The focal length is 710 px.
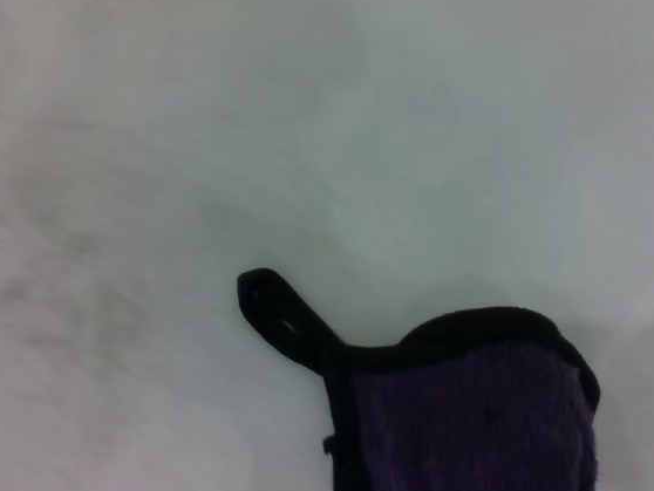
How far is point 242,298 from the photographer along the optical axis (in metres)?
0.226

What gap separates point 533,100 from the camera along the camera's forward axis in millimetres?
274

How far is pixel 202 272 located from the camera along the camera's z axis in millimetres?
233

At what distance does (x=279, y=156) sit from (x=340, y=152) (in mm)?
22

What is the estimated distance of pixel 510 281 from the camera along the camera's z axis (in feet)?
0.807

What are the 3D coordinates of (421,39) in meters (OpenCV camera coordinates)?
(0.037, -0.081, 0.278)

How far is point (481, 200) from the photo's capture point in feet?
0.840

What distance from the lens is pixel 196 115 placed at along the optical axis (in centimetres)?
25.5

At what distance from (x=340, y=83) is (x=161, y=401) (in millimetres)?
131

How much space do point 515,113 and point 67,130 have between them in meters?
0.163

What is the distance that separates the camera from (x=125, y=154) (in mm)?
246

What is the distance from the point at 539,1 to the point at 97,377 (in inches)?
8.77

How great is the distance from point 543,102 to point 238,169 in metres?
0.121

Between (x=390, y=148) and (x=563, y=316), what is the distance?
0.279ft

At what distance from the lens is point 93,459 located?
211 millimetres

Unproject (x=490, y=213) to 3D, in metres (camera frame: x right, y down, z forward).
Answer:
(0.059, -0.011, 0.255)

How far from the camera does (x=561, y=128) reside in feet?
0.890

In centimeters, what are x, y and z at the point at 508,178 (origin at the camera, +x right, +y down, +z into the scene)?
(6.7, -2.5, 26.1)
